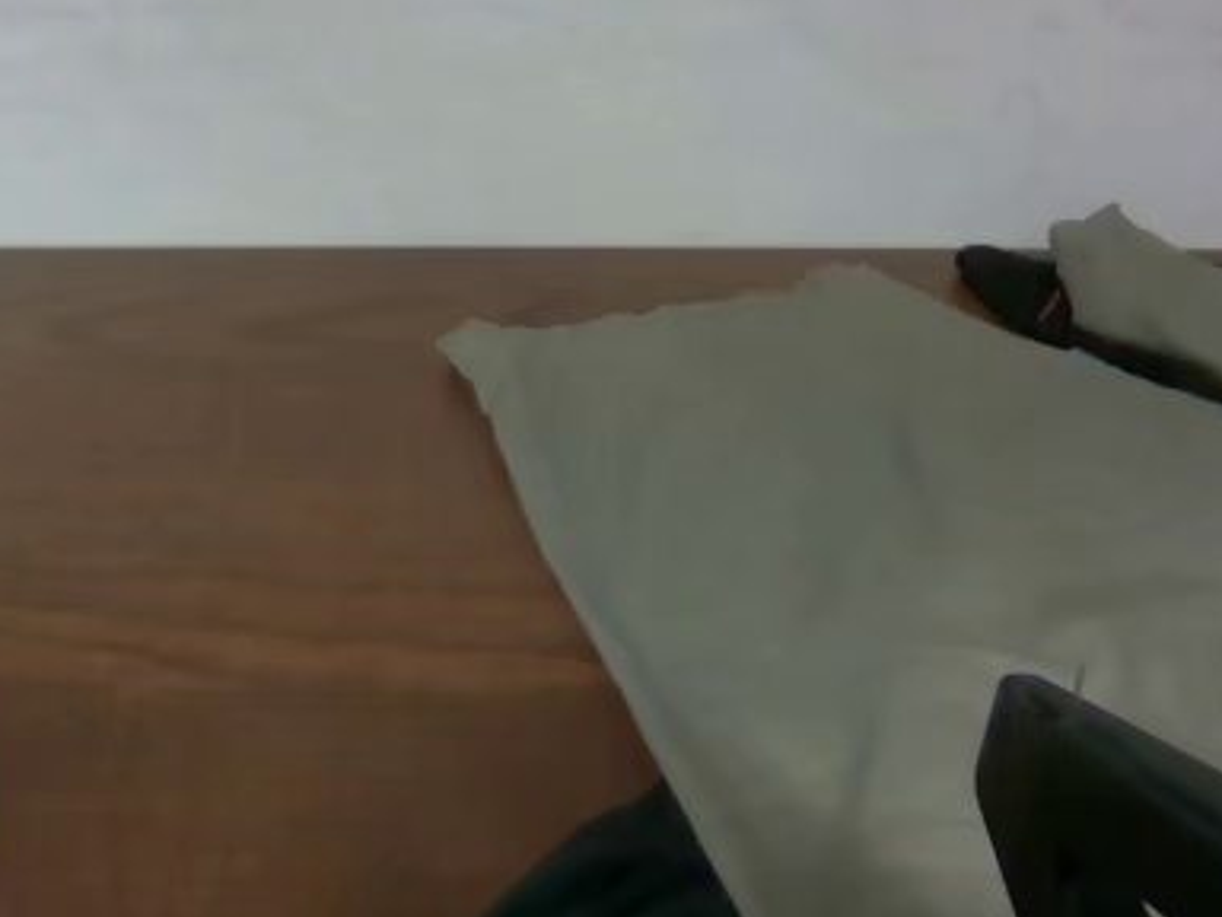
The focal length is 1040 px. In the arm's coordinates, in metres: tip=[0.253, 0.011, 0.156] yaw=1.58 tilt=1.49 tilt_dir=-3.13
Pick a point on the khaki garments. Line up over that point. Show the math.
Khaki garments: pixel (953, 555)
Spot straight below the gripper: below the picture
Error right in the picture ≈ 0.155 m
Error up in the picture ≈ 0.210 m
Picture right, in the arm's axes = (cos(yaw), sin(yaw)) = (cos(1.58), sin(1.58)) = (-0.009, 1.000)
Picture up, in the arm's axes = (-sin(yaw), cos(yaw)) = (-1.000, -0.009)
Move = error right × picture right + error up × picture up = 0.155 × (-0.009, 1.000) + 0.210 × (-1.000, -0.009) = (-0.211, 0.153) m
New position = tip + move = (0.253, 0.011) + (-0.211, 0.153) = (0.042, 0.164) m
Distance to move = √((-0.211)² + 0.153²) = 0.261 m
Lined up to begin with (within 0.02 m)? 0.261 ≥ 0.02, so no
